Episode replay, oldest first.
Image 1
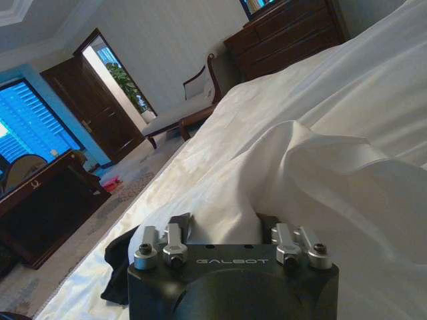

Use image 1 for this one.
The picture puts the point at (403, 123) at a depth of 0.32 m.
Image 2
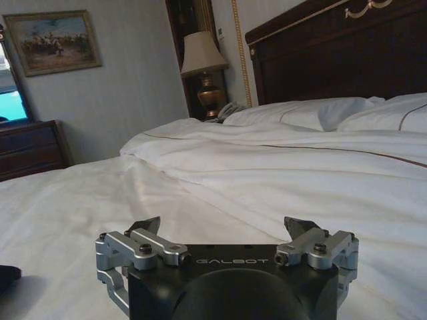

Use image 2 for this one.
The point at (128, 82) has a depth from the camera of 3.21 m.
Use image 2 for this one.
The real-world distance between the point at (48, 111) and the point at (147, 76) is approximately 1.20 m.
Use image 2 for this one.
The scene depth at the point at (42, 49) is 2.79 m.
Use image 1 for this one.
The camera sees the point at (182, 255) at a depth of 0.14 m.
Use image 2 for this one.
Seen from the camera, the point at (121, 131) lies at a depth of 3.25 m.
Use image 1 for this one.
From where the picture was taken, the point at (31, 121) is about 4.39 m away.
